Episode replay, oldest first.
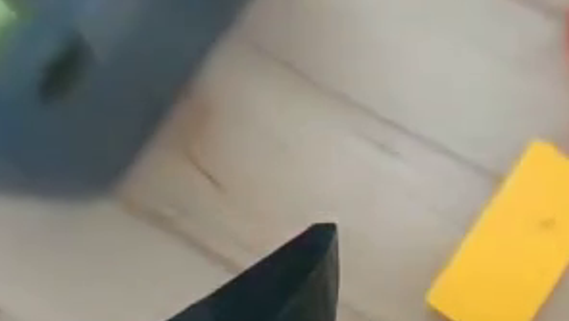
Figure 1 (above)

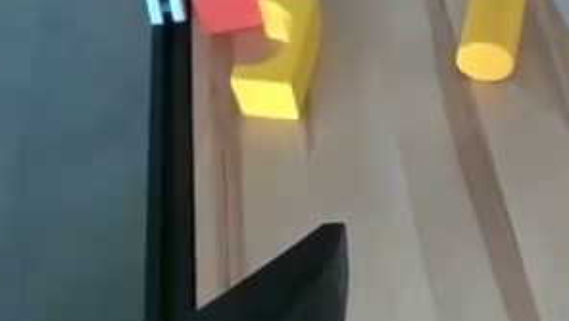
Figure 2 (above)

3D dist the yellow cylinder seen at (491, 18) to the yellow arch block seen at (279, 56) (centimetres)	10.8
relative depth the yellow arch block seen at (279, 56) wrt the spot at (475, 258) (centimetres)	4.3
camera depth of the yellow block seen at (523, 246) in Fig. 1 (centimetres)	17.4
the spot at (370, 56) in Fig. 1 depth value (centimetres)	21.8
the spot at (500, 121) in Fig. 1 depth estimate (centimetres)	19.7
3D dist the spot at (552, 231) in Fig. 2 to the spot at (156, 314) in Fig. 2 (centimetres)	17.4
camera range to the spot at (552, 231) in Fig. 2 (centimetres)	26.4
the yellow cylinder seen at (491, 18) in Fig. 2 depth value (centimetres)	30.0
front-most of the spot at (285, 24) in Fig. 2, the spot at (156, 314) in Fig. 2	spot at (156, 314) in Fig. 2
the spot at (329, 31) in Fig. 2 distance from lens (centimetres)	34.1
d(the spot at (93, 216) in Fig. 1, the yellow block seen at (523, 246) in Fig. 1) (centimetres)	15.0
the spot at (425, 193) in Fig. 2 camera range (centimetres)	28.3
